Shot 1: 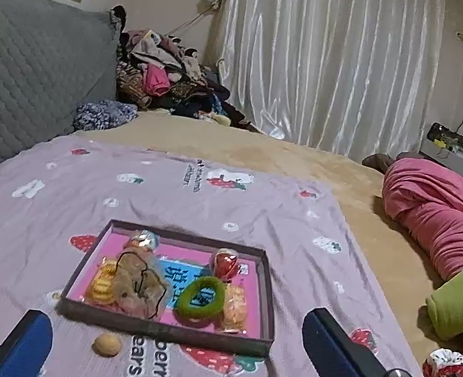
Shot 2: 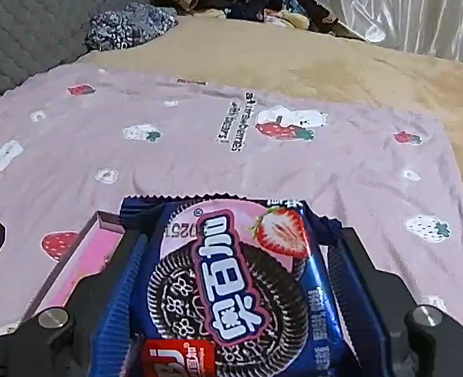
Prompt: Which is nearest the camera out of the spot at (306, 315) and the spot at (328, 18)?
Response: the spot at (306, 315)

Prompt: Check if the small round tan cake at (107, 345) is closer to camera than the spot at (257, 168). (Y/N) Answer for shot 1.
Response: Y

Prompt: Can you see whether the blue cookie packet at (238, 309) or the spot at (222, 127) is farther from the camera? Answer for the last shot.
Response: the spot at (222, 127)

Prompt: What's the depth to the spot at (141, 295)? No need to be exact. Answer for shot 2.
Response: 0.1 meters

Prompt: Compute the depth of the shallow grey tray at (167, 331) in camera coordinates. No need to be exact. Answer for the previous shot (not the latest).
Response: 0.4 meters

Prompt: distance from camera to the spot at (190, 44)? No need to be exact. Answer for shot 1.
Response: 2.6 meters

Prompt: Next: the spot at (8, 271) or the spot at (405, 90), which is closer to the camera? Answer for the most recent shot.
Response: the spot at (8, 271)

